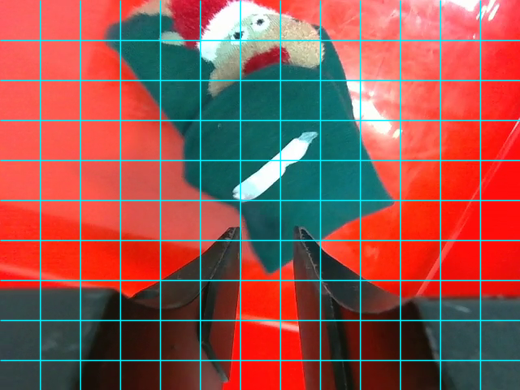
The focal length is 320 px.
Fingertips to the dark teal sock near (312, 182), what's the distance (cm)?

approximately 3.5 cm

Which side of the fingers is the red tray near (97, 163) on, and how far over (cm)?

left by 9.7 cm

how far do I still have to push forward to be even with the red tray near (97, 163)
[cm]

approximately 4.8 cm

